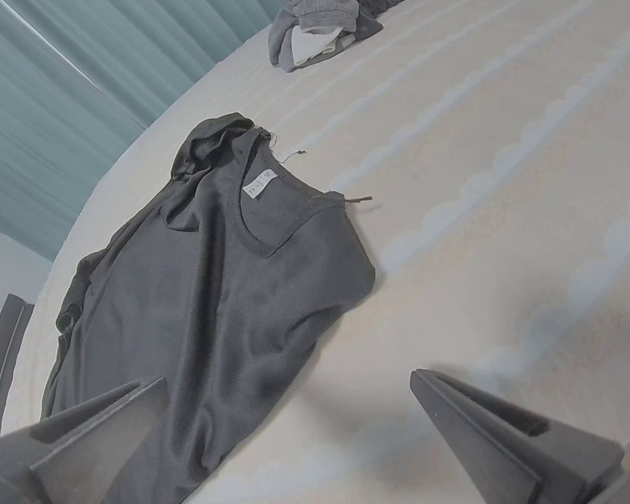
**Determine whether the spot at column 397, row 266 or the spot at column 379, row 155 is closer to the camera.**
spot at column 397, row 266

**From the camera, how far is the spot at column 73, row 268 (mm)? A rough figure will do. Just the number.**
525

**From this vantage point, how far off is the spot at column 64, row 234 (mm)? A rough figure will do. Just the number.**
1623

**What is the distance between the camera and the spot at column 456, row 373 (mm)? A rough figure will do. Just the number.**
102

**Distance, the spot at column 64, row 234 to the spot at column 73, row 268 (mm)? A rough figure will do. Just the number.**
1816

**how far between the spot at column 397, row 266 and the spot at column 379, row 155
I need it in mm. A rough figure will do. Just the number.**
91

**The spot at column 487, row 202 — depth (mm)? A rough figure will do. Just the number.**
131

**Give me the range from the camera to the spot at column 321, row 363. I need it in mm. A rough figure will do. Just the number.**
133

